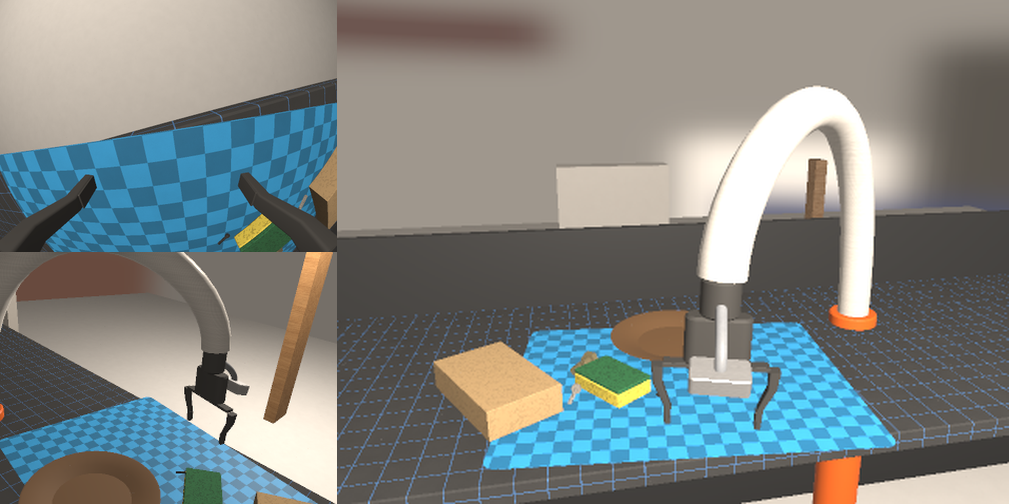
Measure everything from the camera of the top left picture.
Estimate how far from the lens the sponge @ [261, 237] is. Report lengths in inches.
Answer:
Its depth is about 4.9 inches.
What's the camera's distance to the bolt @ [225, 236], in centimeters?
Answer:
Looks like 15.0 centimeters.
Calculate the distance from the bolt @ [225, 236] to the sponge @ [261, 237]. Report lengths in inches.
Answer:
Approximately 1.8 inches.
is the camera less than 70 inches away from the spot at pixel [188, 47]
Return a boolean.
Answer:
true
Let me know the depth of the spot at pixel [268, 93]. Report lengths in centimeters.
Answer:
82.0 centimeters, roughly.
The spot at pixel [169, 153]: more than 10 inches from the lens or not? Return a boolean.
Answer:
false
